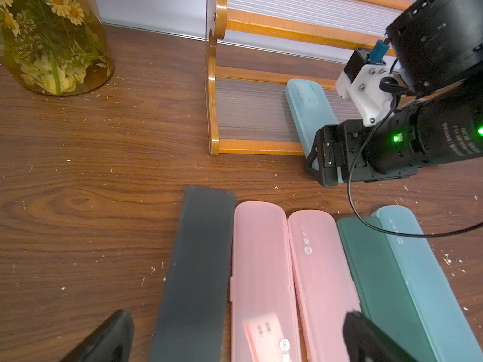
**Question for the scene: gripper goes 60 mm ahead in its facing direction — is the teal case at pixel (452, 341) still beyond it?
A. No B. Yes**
B

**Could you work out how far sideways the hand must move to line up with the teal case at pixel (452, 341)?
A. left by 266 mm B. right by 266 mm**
B

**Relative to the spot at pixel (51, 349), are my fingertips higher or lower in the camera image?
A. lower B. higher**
B

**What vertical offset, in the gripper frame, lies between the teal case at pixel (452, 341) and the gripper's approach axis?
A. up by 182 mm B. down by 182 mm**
B

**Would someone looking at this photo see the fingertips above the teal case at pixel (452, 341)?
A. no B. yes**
B

